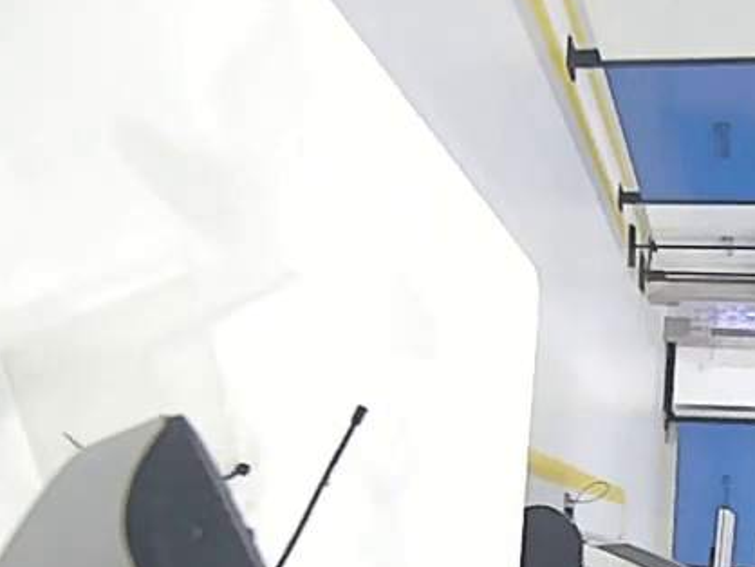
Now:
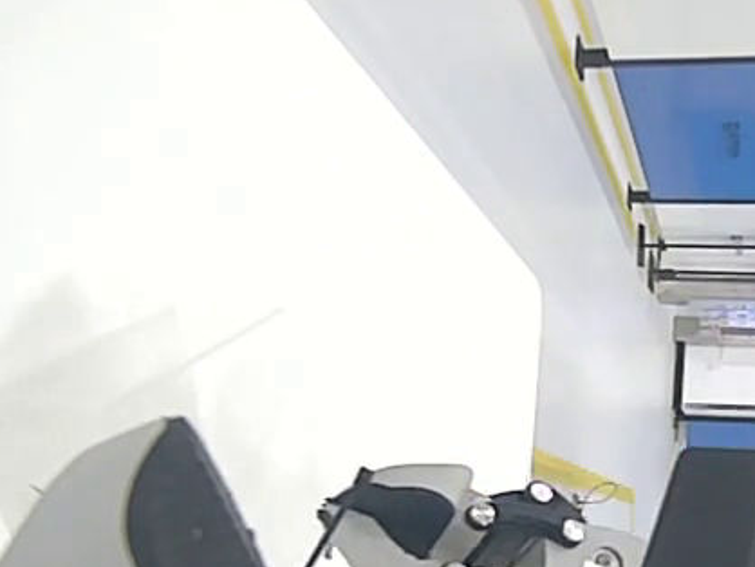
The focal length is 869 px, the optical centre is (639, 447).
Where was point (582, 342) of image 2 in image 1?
[574, 342]
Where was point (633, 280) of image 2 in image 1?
[623, 281]
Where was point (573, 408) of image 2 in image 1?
[566, 408]
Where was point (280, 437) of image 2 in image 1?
[290, 407]
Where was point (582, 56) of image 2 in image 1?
[574, 57]
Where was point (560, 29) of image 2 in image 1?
[553, 30]
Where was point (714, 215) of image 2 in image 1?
[704, 216]
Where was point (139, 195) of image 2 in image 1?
[160, 162]
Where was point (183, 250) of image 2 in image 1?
[200, 217]
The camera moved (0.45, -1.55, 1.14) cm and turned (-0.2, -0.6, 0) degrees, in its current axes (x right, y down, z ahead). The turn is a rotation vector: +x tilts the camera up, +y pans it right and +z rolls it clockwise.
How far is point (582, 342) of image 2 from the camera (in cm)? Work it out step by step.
Same point in image 1: (574, 342)
Lens distortion: small
Without the rotation = (574, 342) rotated by (0.2, 0.6, 0) degrees = (583, 339)
Parallax in y = 339 - 342 = -3 px, too small to triangulate
Estimated depth ≈ 386.2 cm
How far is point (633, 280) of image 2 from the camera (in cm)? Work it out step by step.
Same point in image 1: (623, 281)
Lens distortion: small
Without the rotation = (623, 281) rotated by (0.2, 0.6, 0) degrees = (632, 278)
Parallax in y = 278 - 280 = -2 px, too small to triangulate
Estimated depth ≈ 487.5 cm
